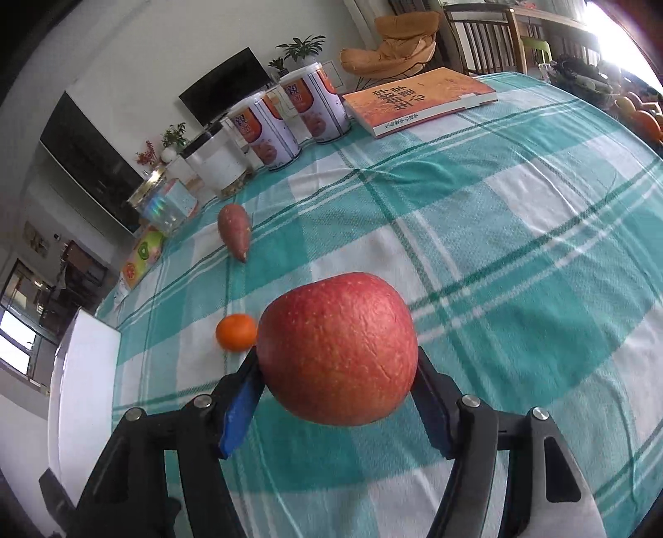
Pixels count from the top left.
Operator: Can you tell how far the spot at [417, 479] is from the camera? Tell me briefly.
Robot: Depth: 10.4 cm.
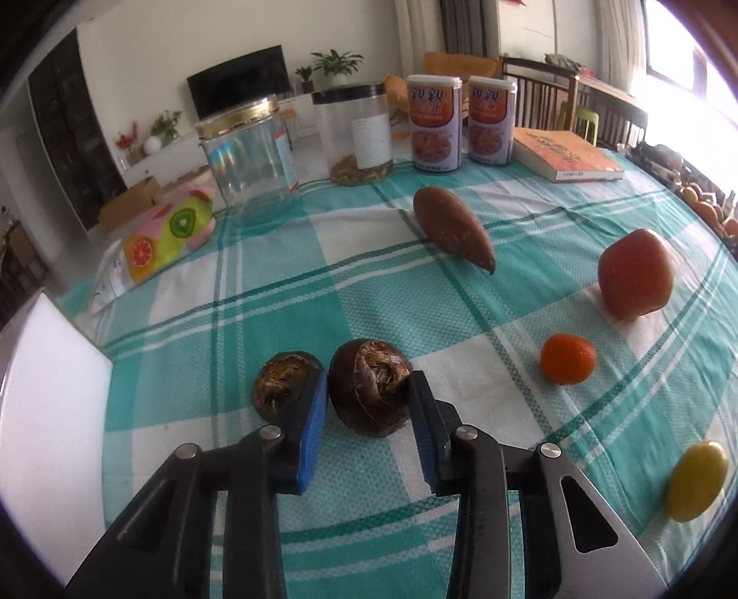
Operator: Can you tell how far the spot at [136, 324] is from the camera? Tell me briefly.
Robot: Depth: 20.8 cm.
